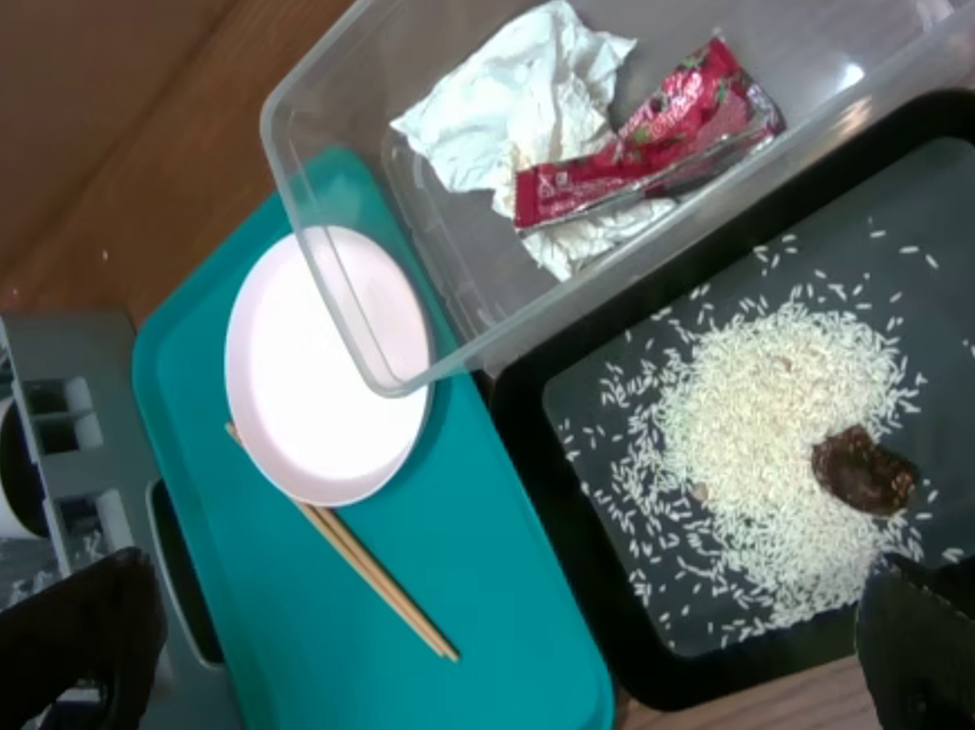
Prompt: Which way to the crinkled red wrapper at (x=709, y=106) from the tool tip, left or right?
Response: right

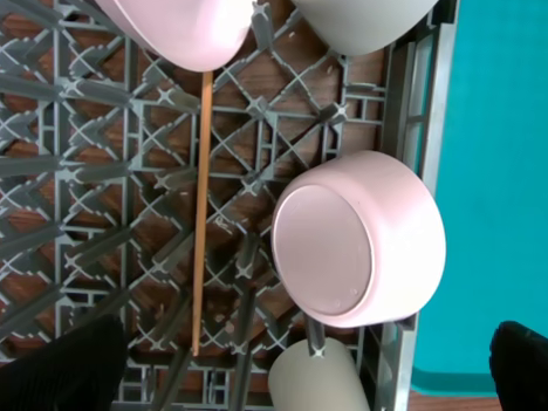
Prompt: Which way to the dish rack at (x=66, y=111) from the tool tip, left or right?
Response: left

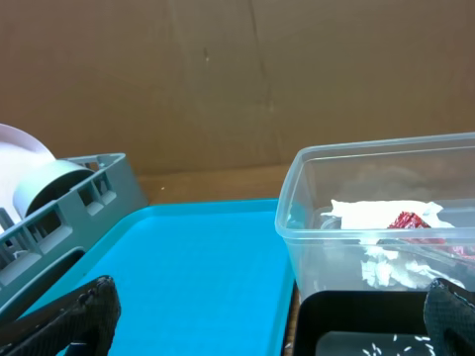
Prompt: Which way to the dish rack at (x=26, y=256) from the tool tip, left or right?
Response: left

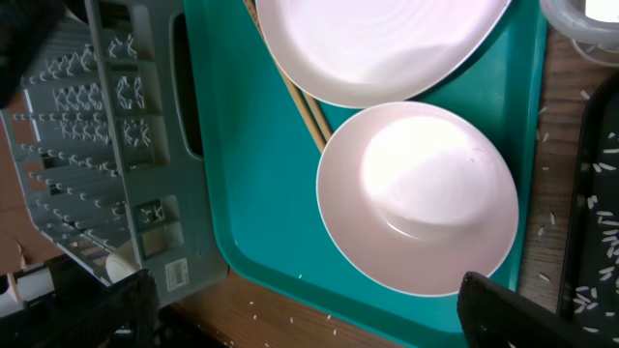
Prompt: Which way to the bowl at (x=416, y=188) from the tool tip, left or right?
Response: right

